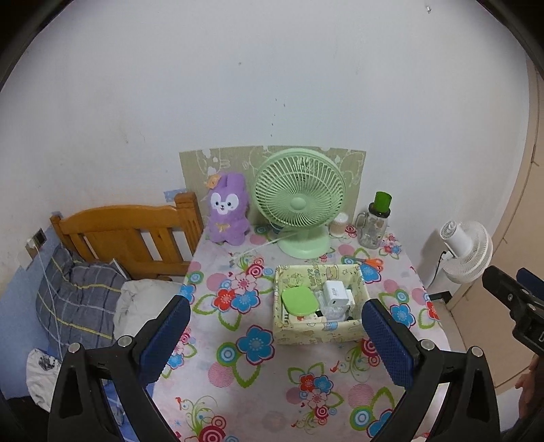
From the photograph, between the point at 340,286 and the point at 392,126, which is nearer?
the point at 340,286

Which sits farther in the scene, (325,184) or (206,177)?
(206,177)

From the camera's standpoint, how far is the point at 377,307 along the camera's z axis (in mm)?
96

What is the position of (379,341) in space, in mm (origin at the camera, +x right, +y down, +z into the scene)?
(52, 51, 85)

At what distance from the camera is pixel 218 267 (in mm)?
597

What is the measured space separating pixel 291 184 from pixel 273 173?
4.6 cm

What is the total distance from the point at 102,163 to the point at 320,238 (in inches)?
34.00

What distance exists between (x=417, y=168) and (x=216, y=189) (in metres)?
0.717

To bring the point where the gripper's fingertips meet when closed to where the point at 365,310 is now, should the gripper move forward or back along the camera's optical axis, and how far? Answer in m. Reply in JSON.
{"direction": "back", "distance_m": 0.026}

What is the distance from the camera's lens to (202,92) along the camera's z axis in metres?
0.466

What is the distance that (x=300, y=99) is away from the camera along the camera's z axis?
1.621ft

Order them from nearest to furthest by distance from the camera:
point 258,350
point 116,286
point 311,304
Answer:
point 258,350, point 311,304, point 116,286

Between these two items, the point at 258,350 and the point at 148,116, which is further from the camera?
the point at 148,116

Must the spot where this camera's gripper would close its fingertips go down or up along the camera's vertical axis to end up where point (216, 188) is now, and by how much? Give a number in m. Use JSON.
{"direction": "up", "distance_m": 0.187}

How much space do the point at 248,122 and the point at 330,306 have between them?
535 millimetres

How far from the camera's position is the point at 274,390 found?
33.3cm

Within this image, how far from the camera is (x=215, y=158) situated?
0.603 meters

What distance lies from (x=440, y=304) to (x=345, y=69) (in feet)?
5.467

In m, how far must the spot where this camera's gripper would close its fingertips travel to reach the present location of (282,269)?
0.341

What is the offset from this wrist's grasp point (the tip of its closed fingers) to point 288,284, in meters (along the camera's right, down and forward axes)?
(0.034, 0.077, 0.364)

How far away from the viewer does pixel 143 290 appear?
59.1cm

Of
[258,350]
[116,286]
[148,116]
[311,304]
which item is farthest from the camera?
[116,286]

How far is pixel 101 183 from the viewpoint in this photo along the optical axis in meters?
0.611

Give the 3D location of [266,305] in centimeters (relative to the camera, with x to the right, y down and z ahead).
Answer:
(-2.0, 16.8, 49.6)

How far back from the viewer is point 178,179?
0.638 meters

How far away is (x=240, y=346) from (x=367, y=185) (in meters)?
0.634

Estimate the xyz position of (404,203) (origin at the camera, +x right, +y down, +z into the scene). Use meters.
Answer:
(0.512, -0.137, 0.706)
